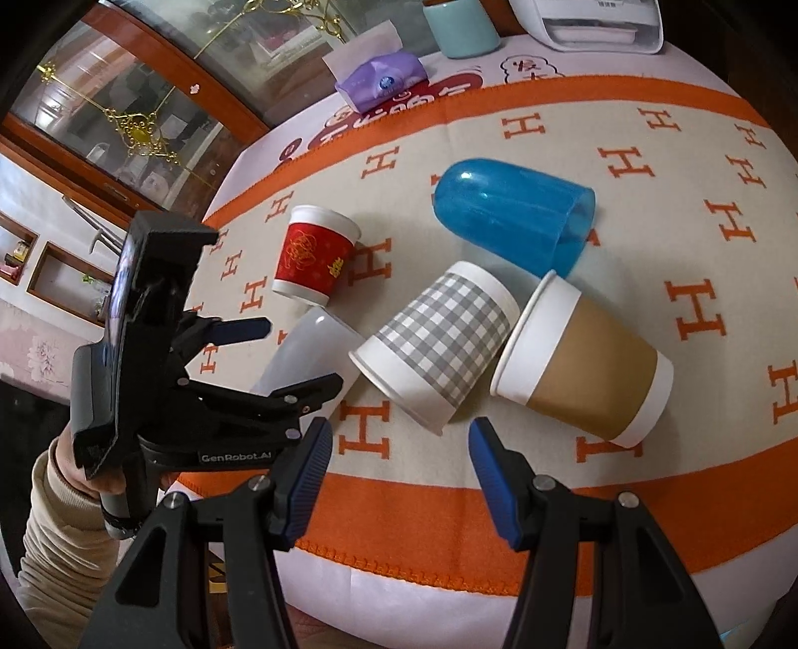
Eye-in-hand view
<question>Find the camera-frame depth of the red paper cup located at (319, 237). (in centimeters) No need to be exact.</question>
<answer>about 23 cm</answer>
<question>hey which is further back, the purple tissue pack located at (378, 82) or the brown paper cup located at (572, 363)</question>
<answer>the purple tissue pack</answer>
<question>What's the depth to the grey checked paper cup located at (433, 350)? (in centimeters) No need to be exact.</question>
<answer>about 15 cm</answer>
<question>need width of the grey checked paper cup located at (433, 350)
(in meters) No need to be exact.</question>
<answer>about 0.05 m</answer>
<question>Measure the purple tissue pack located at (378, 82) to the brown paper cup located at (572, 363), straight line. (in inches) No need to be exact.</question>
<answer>about 19 in</answer>
